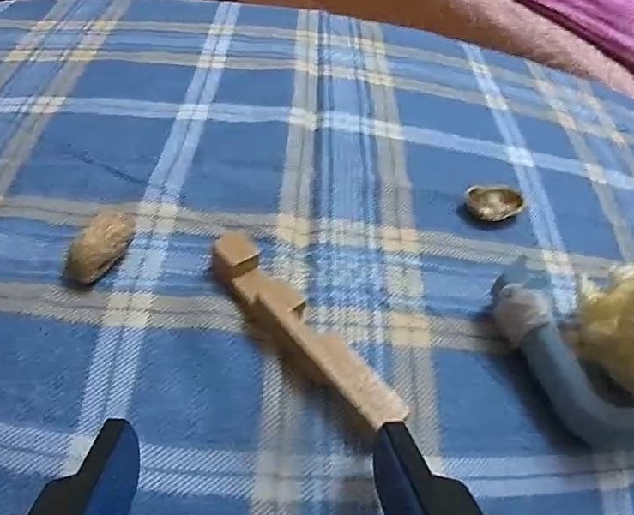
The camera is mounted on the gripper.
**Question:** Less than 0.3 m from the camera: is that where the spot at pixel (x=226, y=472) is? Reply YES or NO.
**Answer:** YES

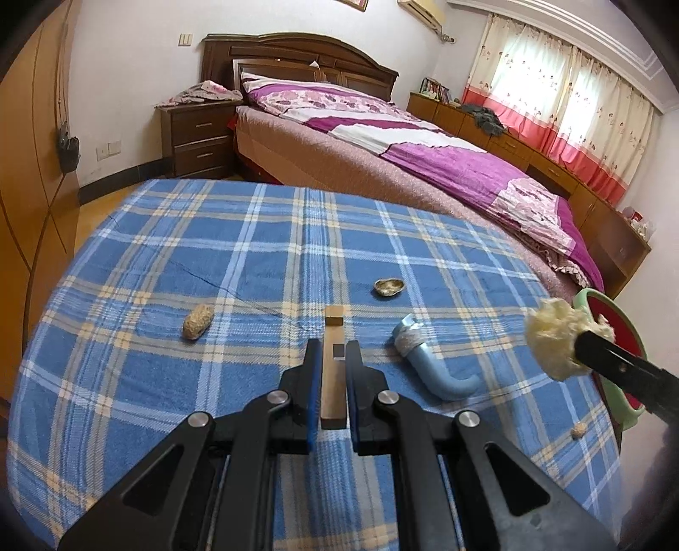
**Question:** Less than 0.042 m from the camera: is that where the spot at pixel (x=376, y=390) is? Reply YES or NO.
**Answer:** NO

